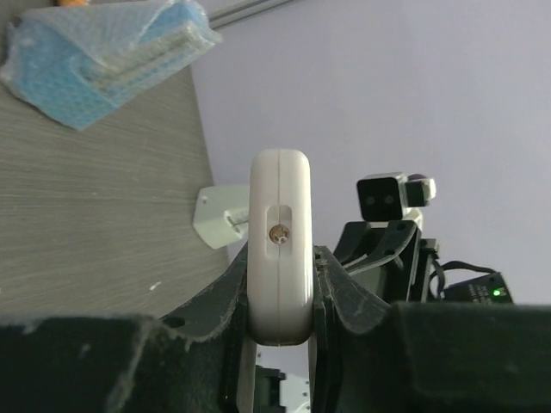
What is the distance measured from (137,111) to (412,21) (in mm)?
605

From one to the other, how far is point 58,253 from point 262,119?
55.6cm

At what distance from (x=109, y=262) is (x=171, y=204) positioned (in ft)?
0.633

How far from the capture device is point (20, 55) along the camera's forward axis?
41.1 centimetres

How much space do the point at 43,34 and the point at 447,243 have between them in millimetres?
749

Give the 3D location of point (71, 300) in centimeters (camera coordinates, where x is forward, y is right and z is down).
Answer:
(42.6, -22.8, 10.6)

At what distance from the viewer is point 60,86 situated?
0.417 metres

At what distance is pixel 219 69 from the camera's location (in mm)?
906

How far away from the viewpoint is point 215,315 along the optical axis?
79 mm

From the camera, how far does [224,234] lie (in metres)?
0.746

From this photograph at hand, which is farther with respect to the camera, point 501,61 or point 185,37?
point 501,61

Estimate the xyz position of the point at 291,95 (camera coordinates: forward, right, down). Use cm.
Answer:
(85.6, 3.8, -25.7)

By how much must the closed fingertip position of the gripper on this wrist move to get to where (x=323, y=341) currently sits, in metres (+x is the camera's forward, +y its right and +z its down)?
(-0.059, 0.007, 0.014)

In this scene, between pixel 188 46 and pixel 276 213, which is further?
pixel 188 46

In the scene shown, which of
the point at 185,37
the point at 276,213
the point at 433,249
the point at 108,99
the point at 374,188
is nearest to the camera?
the point at 276,213

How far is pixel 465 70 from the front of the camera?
2.483 feet

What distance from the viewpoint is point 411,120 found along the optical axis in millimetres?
783

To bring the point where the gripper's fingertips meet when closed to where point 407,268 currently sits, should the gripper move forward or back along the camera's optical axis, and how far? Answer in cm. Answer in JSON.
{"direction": "forward", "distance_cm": 12.1}

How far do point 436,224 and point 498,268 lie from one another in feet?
0.487

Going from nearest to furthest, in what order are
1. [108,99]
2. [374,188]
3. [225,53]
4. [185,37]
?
[374,188], [185,37], [108,99], [225,53]

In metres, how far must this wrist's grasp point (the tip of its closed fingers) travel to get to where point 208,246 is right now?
0.639

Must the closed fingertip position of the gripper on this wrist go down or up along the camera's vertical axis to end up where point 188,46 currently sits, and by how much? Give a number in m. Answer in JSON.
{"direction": "up", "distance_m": 0.198}

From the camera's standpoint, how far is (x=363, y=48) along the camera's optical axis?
2.671ft

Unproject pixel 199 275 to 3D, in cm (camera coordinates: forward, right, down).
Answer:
(70.3, -14.1, 12.9)

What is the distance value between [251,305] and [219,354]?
0.108 feet

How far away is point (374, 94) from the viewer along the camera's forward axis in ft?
2.644

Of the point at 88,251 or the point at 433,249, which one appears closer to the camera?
the point at 433,249
